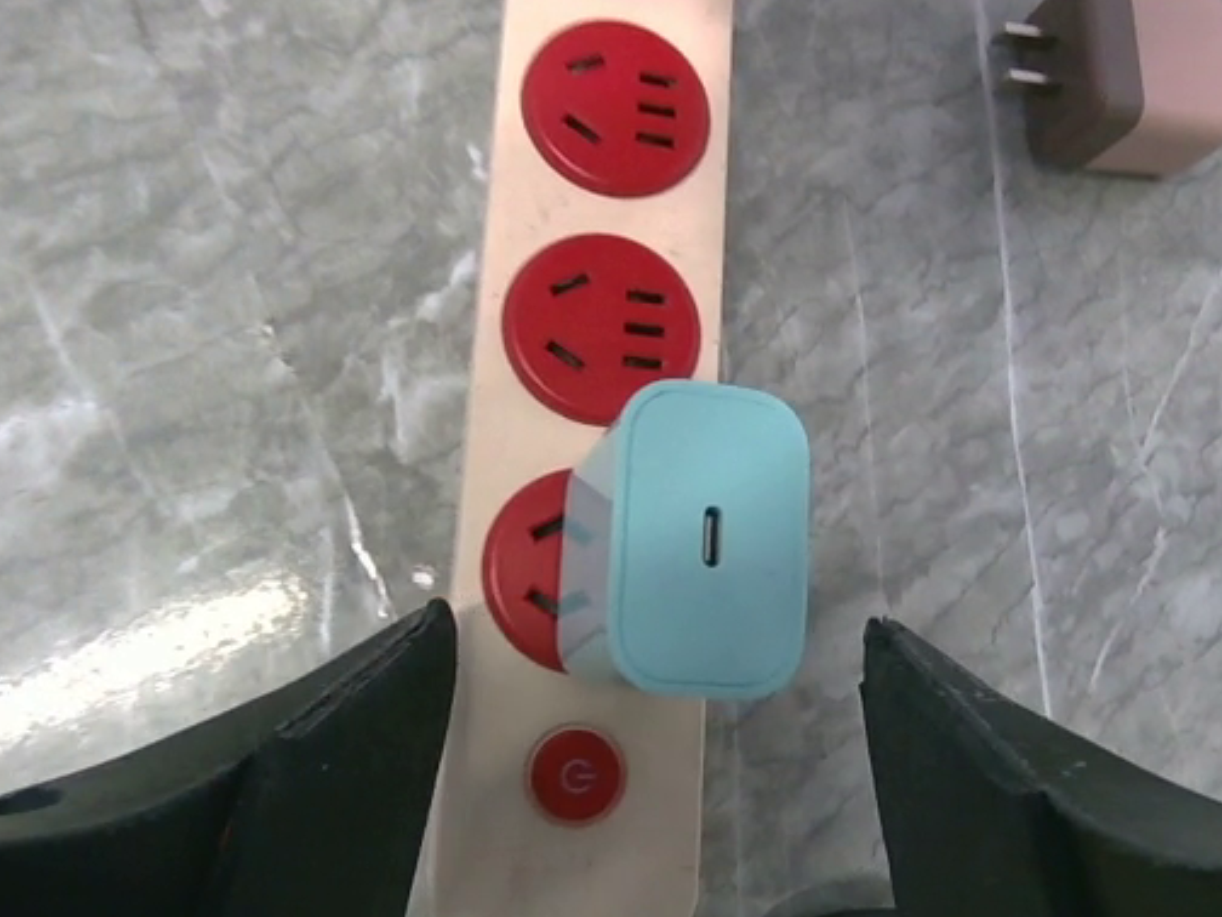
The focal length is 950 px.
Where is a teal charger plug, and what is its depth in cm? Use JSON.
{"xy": [684, 578], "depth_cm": 12.4}
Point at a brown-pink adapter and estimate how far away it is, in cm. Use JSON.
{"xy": [1126, 61], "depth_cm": 22.2}
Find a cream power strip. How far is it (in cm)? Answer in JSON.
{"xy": [570, 782], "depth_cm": 16.0}
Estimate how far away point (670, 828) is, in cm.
16.6
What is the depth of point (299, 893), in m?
0.093
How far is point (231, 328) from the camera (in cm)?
18.6
